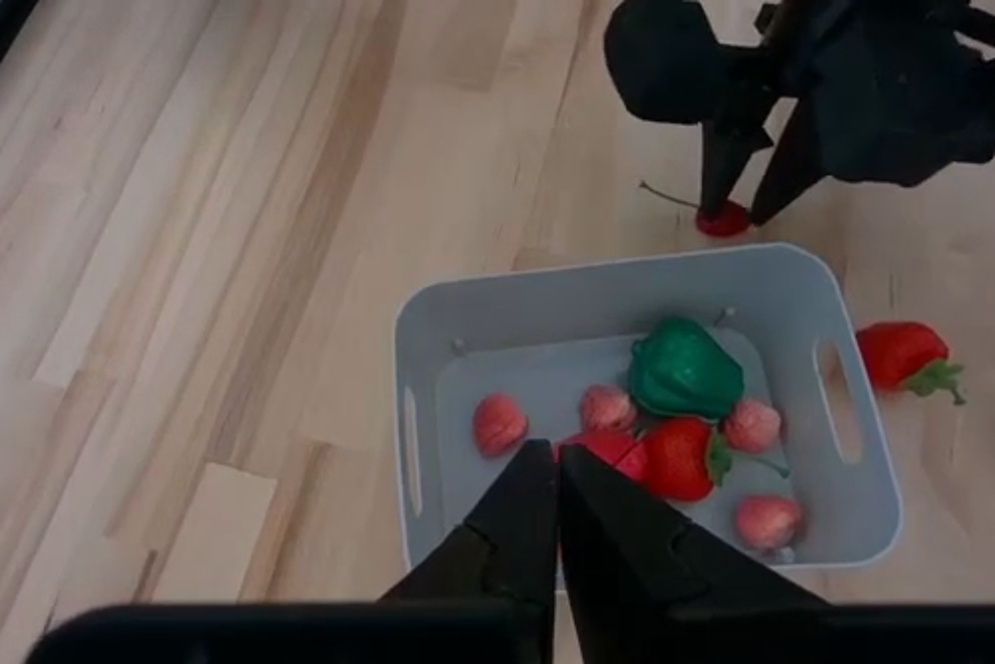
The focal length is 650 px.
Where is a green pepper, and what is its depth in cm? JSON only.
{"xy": [682, 375], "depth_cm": 30.9}
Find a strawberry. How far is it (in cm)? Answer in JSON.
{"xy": [904, 349], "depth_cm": 32.0}
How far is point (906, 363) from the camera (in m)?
0.319
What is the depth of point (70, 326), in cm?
37.7
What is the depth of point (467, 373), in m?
0.358
